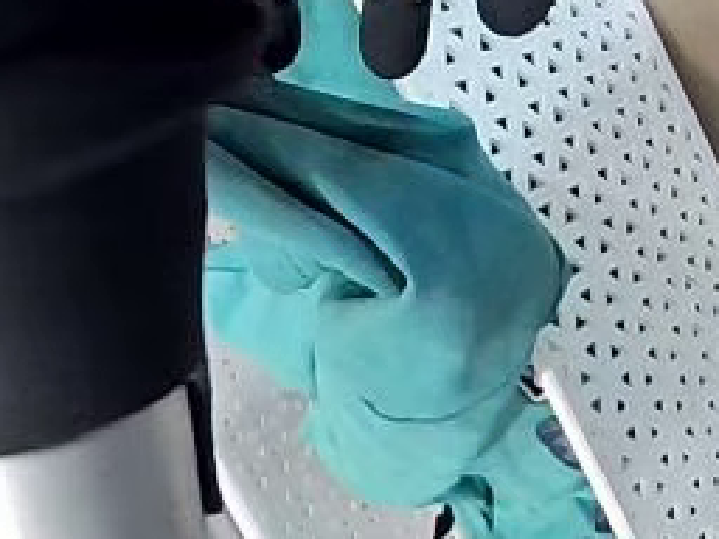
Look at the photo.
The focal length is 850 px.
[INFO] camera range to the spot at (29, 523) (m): 0.067
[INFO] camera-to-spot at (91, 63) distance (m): 0.053
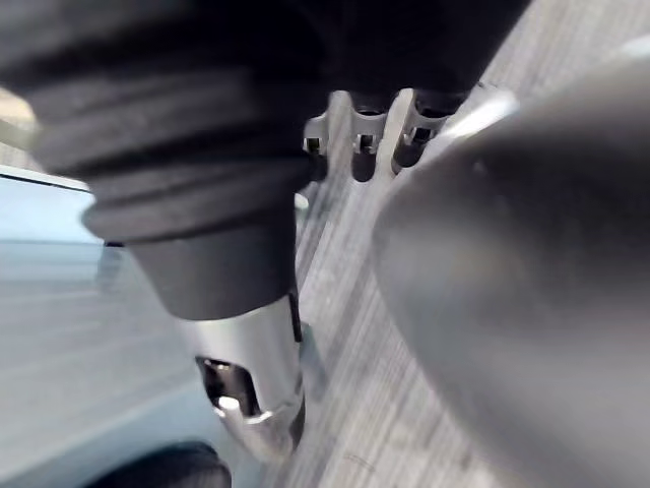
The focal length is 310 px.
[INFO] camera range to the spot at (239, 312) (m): 0.063
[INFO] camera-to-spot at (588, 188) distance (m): 0.109
